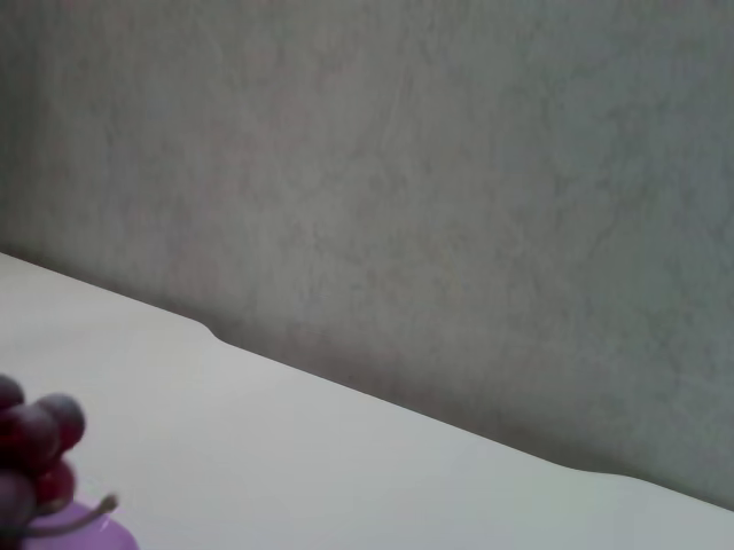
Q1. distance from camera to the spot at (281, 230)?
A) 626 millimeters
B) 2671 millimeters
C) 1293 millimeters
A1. A

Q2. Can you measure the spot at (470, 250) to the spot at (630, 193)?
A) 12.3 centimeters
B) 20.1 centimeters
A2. A

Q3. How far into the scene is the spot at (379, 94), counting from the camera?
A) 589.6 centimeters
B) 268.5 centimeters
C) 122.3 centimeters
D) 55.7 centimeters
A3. D

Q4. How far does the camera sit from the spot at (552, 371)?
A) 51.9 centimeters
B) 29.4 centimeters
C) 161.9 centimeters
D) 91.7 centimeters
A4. A

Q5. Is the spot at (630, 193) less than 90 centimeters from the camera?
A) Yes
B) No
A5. A

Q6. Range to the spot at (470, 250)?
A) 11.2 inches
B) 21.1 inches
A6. B

